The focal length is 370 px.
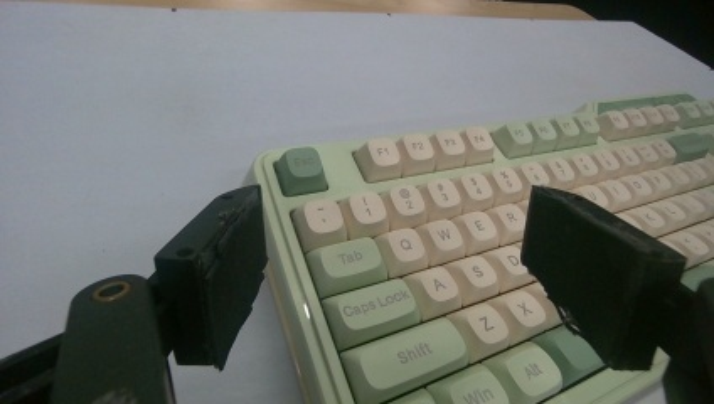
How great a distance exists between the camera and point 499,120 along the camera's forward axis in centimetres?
28.0

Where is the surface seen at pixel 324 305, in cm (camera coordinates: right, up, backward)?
(-1.1, -3.6, -12.7)

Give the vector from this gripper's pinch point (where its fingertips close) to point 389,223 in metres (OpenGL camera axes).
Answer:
(0.004, -0.007, -0.041)

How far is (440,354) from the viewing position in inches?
4.68

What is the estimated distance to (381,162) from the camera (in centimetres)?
16.4

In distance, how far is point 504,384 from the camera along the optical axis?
0.387ft

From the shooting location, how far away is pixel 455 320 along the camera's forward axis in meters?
0.129

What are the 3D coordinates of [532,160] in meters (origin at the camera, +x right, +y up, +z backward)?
(0.097, 0.023, -0.200)

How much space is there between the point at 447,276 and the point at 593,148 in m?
0.150

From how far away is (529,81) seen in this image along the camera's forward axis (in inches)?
13.06

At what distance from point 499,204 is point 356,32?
0.748 ft

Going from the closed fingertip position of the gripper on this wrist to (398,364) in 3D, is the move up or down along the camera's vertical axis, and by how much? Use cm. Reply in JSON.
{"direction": "down", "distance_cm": 4.9}

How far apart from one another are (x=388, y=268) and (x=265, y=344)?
5.6 centimetres

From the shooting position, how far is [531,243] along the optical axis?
0.095 metres

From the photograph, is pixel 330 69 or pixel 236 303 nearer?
pixel 236 303

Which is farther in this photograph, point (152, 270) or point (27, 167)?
point (27, 167)

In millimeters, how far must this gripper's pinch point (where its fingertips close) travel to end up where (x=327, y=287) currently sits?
38

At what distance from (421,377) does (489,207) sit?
0.088m

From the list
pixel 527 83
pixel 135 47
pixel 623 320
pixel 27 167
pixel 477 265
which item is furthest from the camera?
pixel 527 83

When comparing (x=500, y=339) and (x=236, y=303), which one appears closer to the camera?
(x=236, y=303)

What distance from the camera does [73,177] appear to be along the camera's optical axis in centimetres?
17.3

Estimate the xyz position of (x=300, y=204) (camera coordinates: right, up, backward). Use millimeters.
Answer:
(-23, -1, -151)

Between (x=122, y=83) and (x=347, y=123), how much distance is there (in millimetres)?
141

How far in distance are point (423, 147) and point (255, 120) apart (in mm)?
110

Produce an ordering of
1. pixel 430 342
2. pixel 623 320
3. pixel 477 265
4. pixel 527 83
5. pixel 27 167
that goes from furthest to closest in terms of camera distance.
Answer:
pixel 527 83 → pixel 27 167 → pixel 477 265 → pixel 430 342 → pixel 623 320

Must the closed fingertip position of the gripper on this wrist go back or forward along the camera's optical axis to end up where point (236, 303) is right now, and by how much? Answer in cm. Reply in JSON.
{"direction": "back", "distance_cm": 3.4}

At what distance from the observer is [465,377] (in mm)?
117
